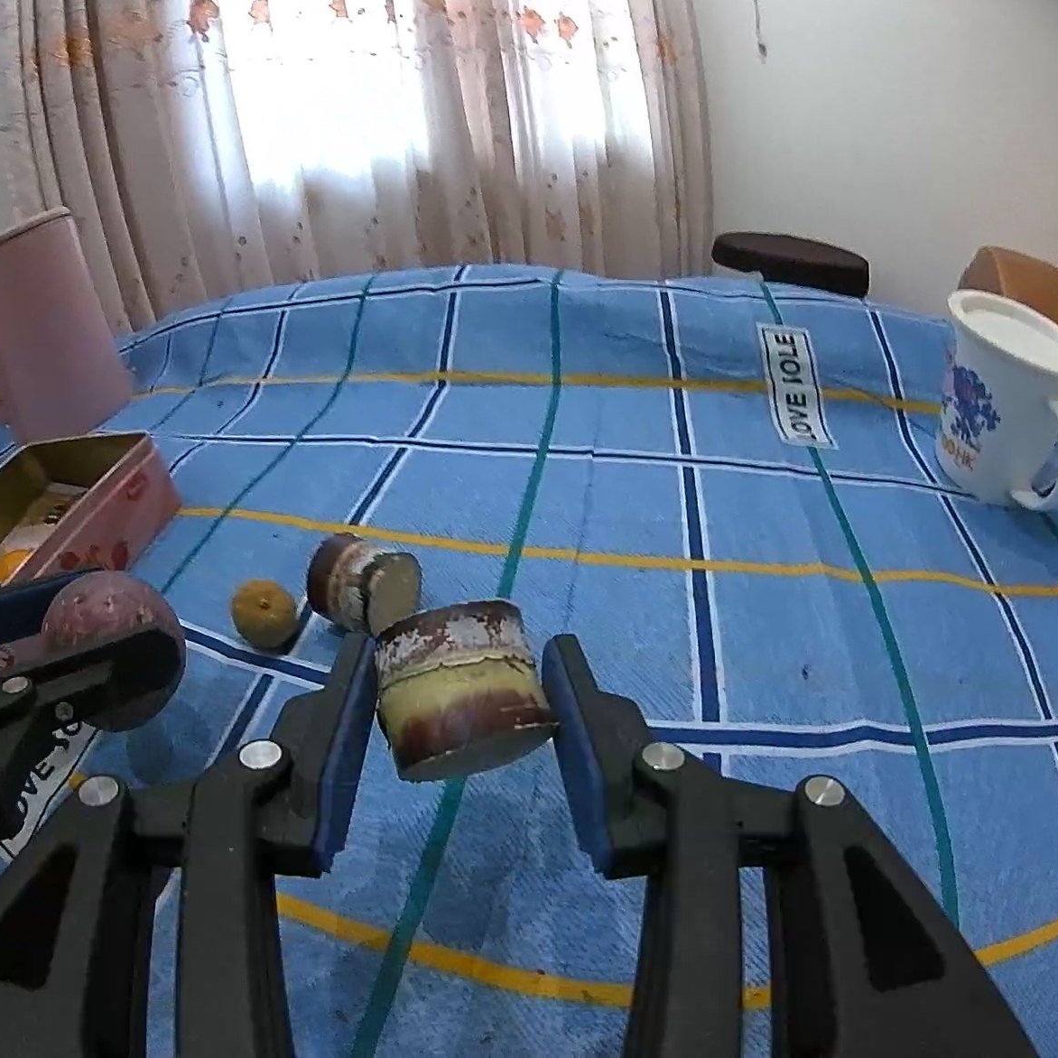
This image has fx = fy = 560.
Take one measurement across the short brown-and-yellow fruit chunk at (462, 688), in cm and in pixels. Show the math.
Real size ≈ 3.2 cm
Edge pixels: (378, 715), (536, 665)
Size in the image = √((536 − 378)² + (715 − 665)²) = 166 px
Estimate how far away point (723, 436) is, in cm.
27.9
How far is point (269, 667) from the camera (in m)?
0.19
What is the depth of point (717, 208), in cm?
199.0
